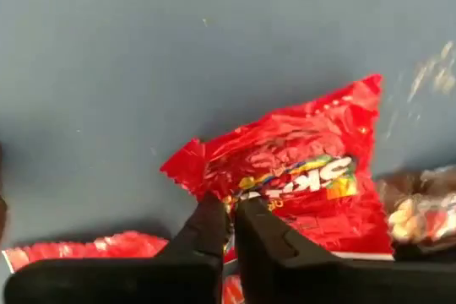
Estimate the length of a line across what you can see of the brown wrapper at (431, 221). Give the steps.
Physical size ~ 3.1 cm
Edge pixels: (424, 170), (435, 250)
Size in pixels = sqrt((435 - 424)**2 + (250 - 170)**2) = 81 px
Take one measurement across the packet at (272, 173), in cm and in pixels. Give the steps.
Physical size ~ 7.1 cm
Edge pixels: (174, 180), (368, 168)
Size in pixels = sqrt((368 - 174)**2 + (180 - 168)**2) = 194 px
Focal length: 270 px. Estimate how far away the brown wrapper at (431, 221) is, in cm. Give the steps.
Depth = focal length * physical size / size in pixels = 270 * 3.1 / 81 = 10.3 cm
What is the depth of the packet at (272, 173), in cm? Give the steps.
Depth = focal length * physical size / size in pixels = 270 * 7.1 / 194 = 9.9 cm
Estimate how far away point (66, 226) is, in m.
0.109
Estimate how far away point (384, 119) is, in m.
0.092
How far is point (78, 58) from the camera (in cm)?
7.9
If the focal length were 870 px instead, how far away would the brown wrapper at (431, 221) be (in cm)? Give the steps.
Depth = focal length * physical size / size in pixels = 870 * 3.1 / 81 = 33.3 cm
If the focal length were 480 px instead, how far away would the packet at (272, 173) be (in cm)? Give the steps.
Depth = focal length * physical size / size in pixels = 480 * 7.1 / 194 = 17.6 cm
